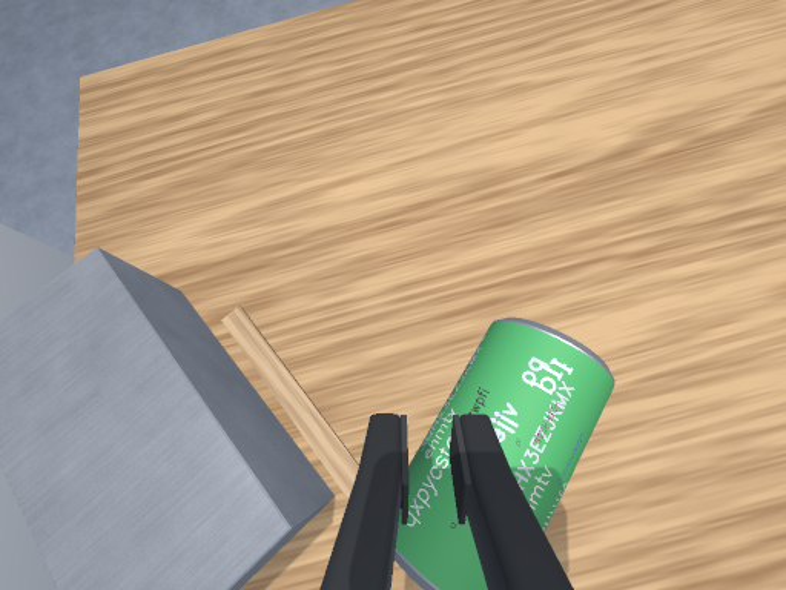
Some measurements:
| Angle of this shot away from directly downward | 19° |
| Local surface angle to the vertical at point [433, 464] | 42° |
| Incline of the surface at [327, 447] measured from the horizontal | 0° |
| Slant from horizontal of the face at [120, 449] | 0° |
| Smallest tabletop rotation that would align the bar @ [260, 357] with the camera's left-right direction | 50° |
